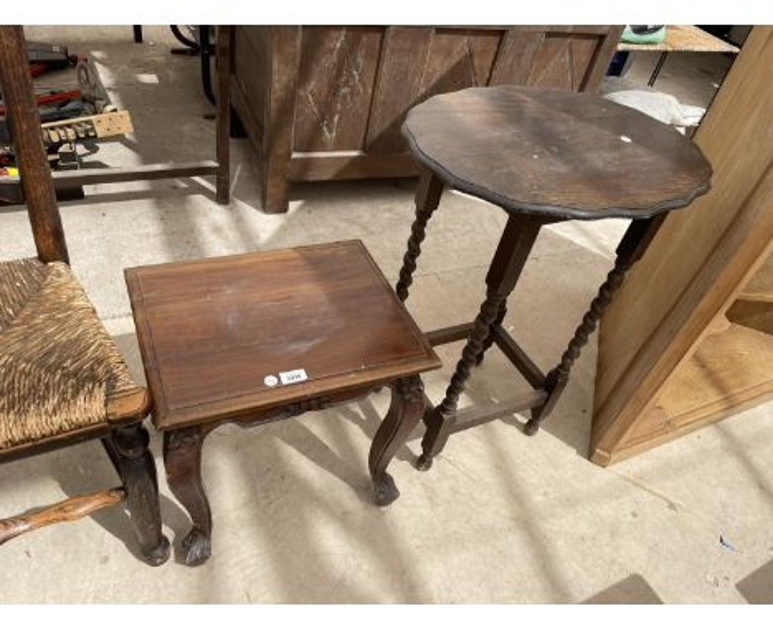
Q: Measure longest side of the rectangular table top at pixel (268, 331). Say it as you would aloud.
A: Forty-six centimetres.
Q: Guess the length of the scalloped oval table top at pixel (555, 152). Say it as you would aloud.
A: Fifty-three centimetres.
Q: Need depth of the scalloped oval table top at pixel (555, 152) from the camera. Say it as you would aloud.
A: One hundred thirty-two centimetres.
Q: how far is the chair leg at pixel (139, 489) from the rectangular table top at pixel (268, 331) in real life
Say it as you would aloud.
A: Thirty-four centimetres.
